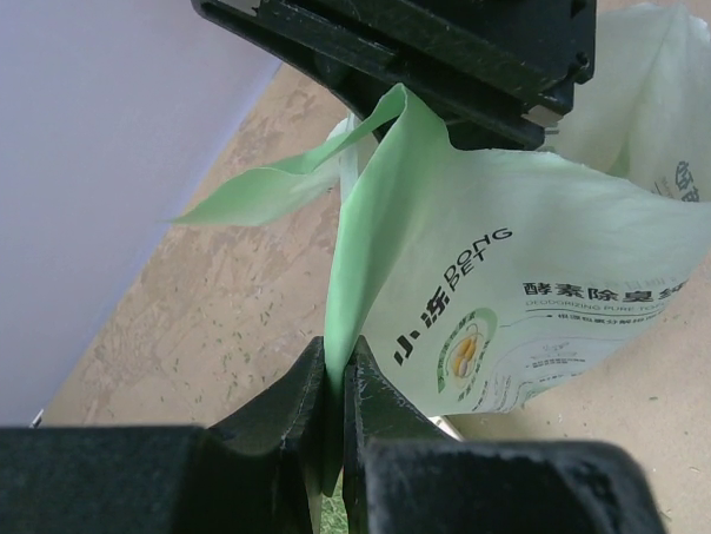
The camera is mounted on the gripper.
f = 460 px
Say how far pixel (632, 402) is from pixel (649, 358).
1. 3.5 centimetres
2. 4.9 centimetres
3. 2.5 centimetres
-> 1.
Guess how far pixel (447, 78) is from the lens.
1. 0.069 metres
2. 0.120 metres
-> 2.
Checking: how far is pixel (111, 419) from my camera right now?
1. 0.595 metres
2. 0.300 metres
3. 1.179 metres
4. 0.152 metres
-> 1.
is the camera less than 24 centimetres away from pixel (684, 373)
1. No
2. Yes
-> 1.
